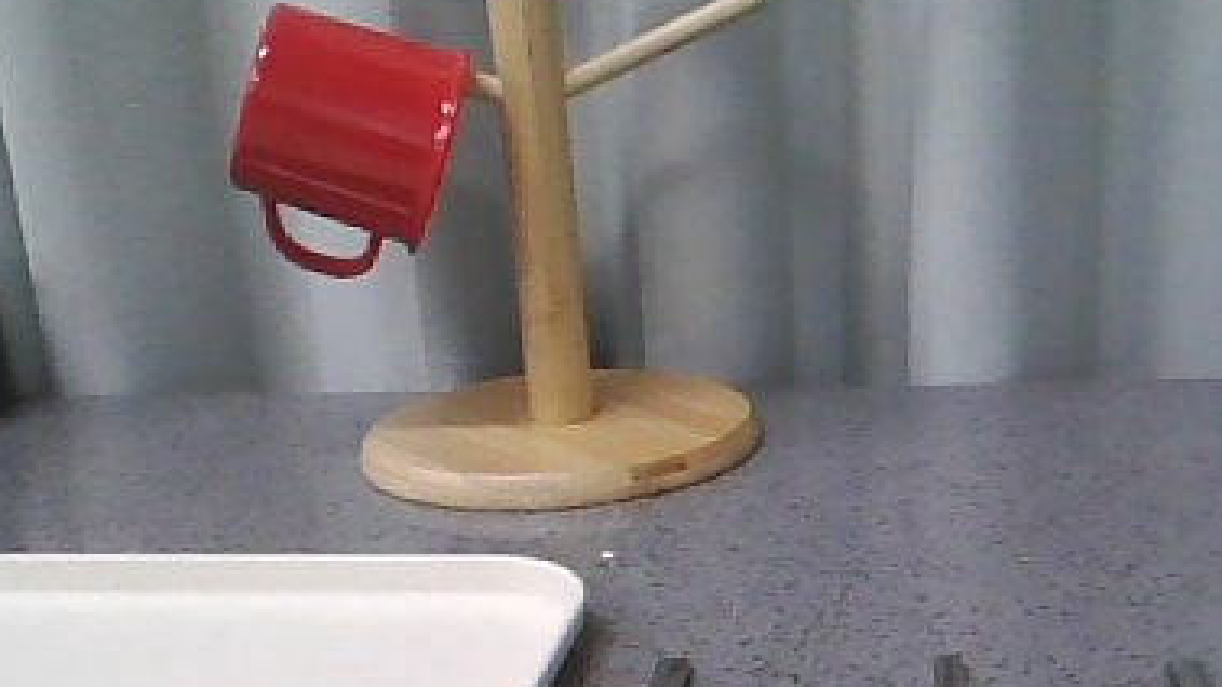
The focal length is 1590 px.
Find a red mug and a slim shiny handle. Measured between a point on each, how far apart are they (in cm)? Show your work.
Red mug: pixel (348, 115), depth ~ 51.8 cm
Slim shiny handle: pixel (1191, 682), depth ~ 39.4 cm
Difference in the image plane ~ 29.1 cm
Depth difference = 51.8 - 39.4 = 12.4 cm
Distance = sqrt(difference in the image plane**2 + depth difference**2) = sqrt(29.1**2 + 12.4**2) = 31.6 cm
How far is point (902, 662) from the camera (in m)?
0.41
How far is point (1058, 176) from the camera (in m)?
0.65
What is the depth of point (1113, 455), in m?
0.57
